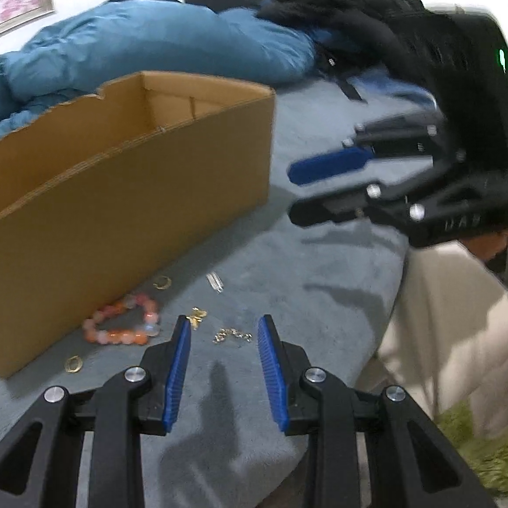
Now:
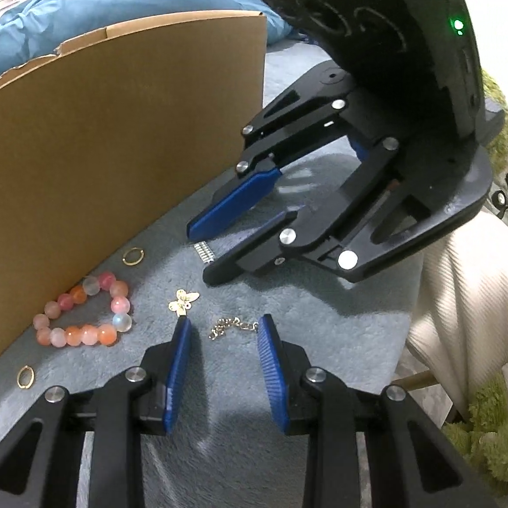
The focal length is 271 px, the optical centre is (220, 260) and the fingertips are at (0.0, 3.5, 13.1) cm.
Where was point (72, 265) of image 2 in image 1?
[114, 284]
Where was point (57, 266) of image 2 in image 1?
[101, 283]
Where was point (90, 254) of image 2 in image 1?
[128, 277]
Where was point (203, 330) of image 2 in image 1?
[208, 335]
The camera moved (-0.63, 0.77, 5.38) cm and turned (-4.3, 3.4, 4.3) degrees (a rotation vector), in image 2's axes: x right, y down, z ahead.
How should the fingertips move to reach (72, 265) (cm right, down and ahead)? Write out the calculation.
Same point in image 1: (114, 284)
Lens distortion: too large to triangulate
Depth ≈ 12.7 cm
Right of the camera ≈ -7.8 cm
Down from the camera ≈ 0.3 cm
Offset = (right, down, depth) - fingertips = (-7.8, 0.3, 12.7) - (0.0, 3.5, 13.1) = (-7.8, -3.2, -0.4) cm
If I closed now, would that point be between the fingertips? no
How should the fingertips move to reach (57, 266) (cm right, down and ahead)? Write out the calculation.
Same point in image 1: (101, 283)
Lens distortion: too large to triangulate
Depth ≈ 11.9 cm
Right of the camera ≈ -8.2 cm
Down from the camera ≈ 0.3 cm
Offset = (right, down, depth) - fingertips = (-8.2, 0.3, 11.9) - (0.0, 3.5, 13.1) = (-8.2, -3.2, -1.2) cm
If I closed now, would that point be between the fingertips? no
